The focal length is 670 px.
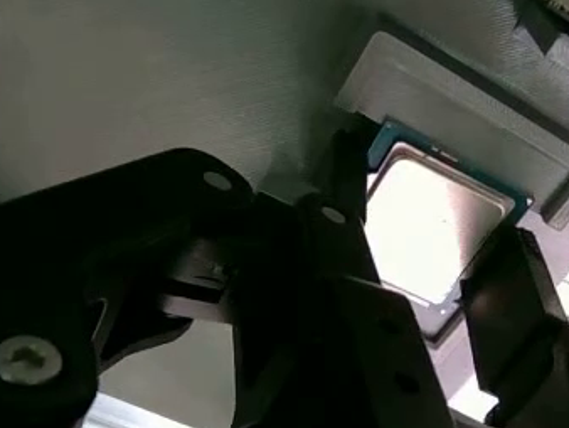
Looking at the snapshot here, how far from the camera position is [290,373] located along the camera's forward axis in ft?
0.308

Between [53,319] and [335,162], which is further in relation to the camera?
[335,162]

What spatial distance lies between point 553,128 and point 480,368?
0.053 meters

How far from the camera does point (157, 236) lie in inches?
3.85

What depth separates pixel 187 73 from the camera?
14.9 cm

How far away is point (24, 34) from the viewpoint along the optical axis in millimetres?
150

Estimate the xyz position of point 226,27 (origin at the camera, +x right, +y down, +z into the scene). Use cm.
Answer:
(-1.1, -3.8, 14.2)

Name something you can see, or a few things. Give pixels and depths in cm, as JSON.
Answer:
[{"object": "cpu", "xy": [423, 218], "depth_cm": 14.3}]

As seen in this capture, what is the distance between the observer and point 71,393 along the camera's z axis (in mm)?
69

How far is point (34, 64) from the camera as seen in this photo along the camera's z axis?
0.153m

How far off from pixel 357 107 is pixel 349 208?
23mm

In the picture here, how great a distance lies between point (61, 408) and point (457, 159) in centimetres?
9.8

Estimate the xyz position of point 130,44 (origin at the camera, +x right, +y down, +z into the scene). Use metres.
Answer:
(-0.032, -0.035, 0.147)

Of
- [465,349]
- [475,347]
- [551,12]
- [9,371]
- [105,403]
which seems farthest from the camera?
[105,403]

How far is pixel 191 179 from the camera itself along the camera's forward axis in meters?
0.111

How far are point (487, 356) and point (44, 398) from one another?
95 mm

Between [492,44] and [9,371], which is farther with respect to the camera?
[492,44]

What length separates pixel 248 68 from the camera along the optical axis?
146mm
